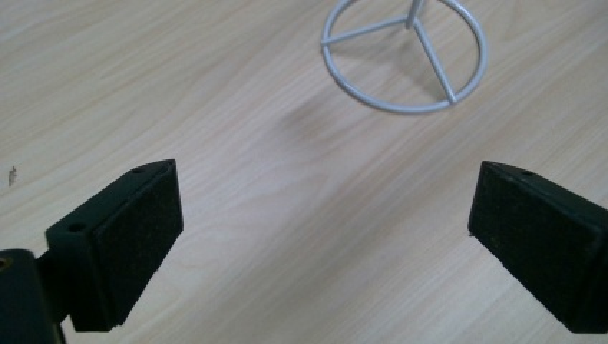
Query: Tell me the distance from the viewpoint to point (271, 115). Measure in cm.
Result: About 24.6 cm.
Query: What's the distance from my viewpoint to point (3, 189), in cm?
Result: The depth is 22.9 cm.
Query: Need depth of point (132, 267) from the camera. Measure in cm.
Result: Estimated at 7.1 cm.
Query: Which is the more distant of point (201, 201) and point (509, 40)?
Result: That would be point (509, 40).
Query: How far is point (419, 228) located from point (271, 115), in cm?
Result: Estimated: 13.8 cm.
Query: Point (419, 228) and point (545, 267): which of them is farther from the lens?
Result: Point (419, 228) is the more distant one.
